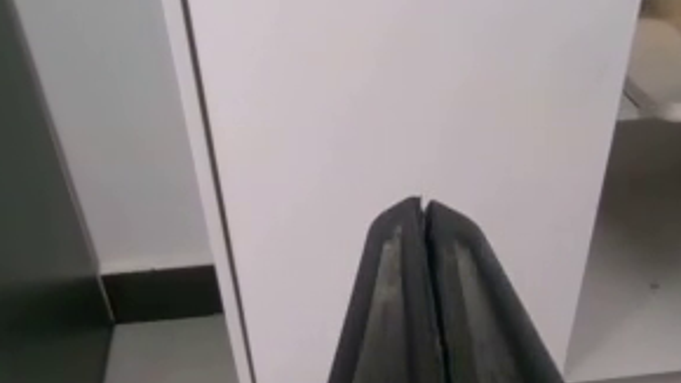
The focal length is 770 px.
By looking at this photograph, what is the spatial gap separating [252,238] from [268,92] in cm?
10.0

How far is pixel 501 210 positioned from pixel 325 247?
0.113 meters

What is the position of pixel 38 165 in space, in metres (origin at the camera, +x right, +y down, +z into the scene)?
(-0.259, -0.021, 0.673)

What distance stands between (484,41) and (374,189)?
0.108 meters

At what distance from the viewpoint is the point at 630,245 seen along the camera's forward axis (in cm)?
70.1

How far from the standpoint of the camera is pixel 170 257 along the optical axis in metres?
0.805

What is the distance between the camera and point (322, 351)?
1.771 ft

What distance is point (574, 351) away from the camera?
613mm

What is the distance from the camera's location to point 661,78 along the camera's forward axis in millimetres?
530

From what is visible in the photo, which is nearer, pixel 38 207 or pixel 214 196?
pixel 214 196

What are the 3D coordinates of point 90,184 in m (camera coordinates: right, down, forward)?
(-0.241, -0.005, 0.753)

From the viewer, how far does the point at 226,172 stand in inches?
17.72

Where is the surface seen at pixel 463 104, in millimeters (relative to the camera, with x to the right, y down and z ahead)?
(69, -48, 434)

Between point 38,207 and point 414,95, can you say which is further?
point 38,207

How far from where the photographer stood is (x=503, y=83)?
428 millimetres

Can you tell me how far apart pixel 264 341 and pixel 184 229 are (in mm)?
287

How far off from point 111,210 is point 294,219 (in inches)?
14.17

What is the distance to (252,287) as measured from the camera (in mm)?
501

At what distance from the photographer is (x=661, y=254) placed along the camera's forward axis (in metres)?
0.691

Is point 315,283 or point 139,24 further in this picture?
point 139,24
